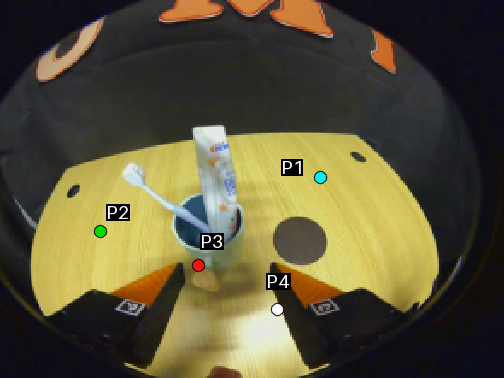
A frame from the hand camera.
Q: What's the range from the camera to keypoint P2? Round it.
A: roughly 23 cm
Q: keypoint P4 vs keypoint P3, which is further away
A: keypoint P3
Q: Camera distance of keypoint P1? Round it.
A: roughly 38 cm
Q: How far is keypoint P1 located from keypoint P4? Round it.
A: roughly 33 cm
